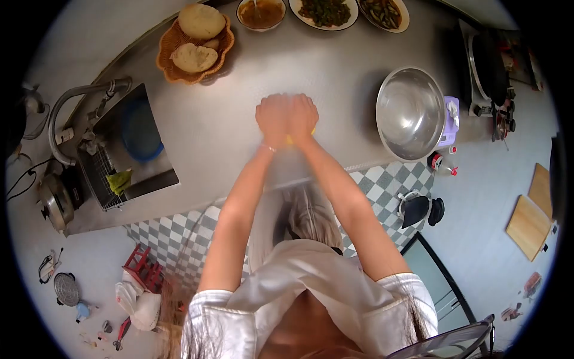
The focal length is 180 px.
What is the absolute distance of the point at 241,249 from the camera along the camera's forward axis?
29.9cm

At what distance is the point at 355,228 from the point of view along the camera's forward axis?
29.0 cm

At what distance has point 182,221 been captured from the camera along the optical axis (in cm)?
162.3

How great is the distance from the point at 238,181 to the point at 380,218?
1.64 meters

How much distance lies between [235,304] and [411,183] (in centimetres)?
177.9

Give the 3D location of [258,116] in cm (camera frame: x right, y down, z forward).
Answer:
(-6.2, -15.2, 42.3)

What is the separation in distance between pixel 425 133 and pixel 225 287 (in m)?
0.66

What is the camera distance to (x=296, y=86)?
110.4cm

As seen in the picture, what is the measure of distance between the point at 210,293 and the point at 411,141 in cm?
63.9

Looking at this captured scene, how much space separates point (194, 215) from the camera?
5.086 ft

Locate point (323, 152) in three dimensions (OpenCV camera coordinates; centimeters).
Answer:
(8.4, -6.0, 39.2)

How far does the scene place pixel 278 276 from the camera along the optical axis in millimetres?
252

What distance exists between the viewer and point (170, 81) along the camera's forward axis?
0.34 m

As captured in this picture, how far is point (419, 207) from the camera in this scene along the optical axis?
4.318 ft

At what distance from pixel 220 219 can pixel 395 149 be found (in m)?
0.49

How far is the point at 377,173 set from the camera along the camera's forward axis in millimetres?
1383

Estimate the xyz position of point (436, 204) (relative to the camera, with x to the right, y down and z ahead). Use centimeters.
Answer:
(130.5, 21.4, 117.7)

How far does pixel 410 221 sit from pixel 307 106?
156.5 cm
